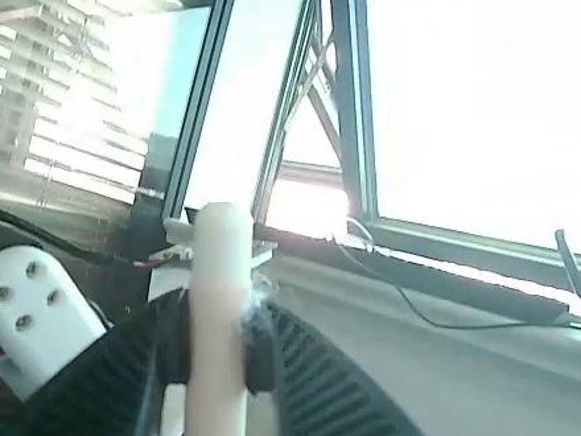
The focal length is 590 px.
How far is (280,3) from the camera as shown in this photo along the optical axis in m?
0.89

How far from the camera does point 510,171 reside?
0.89m

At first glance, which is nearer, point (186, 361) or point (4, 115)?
point (186, 361)

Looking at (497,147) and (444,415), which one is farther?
(497,147)

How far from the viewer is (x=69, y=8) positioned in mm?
710

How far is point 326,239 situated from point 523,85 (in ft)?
1.39

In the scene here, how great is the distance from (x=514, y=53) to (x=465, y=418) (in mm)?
531

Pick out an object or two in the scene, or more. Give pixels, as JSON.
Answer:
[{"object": "white stick", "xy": [217, 260]}]

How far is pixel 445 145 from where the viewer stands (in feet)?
3.10

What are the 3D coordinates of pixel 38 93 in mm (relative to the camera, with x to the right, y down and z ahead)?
(-306, -152, 705)

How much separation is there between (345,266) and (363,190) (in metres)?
0.47

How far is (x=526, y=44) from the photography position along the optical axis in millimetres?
830

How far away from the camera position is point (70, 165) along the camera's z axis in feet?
2.47

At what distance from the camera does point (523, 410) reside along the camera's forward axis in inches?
19.62

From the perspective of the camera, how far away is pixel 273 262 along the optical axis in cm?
66.2

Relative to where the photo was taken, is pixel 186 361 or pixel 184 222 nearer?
pixel 186 361

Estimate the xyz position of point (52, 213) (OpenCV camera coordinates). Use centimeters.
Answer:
(-30.4, -0.6, 74.5)

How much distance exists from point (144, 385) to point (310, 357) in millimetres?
29
